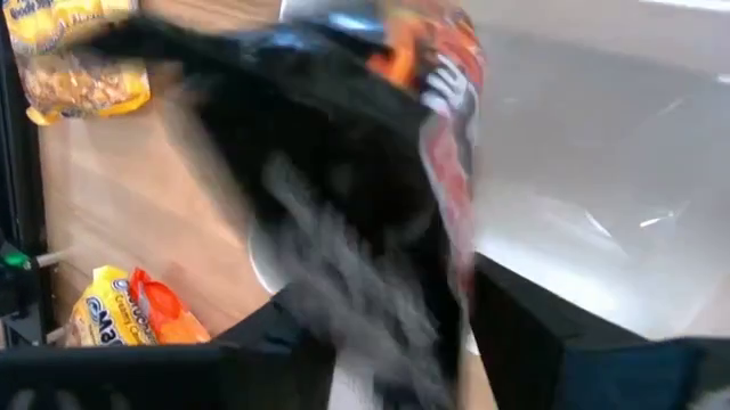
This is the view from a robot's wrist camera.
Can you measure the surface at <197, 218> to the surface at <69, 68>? 133 millimetres
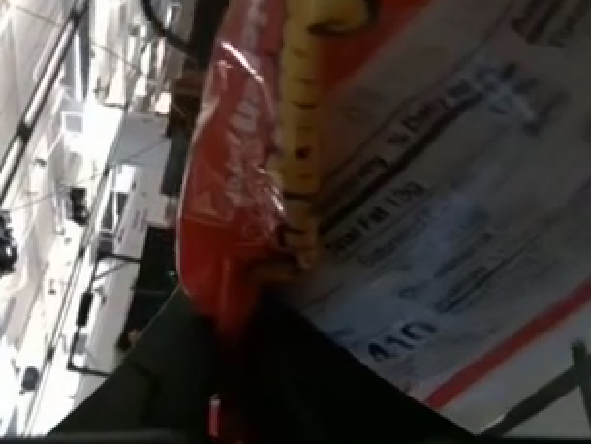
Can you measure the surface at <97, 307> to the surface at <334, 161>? 4381 millimetres
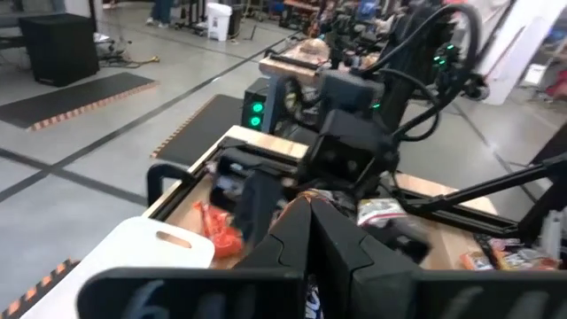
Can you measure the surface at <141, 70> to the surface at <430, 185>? 3718 millimetres
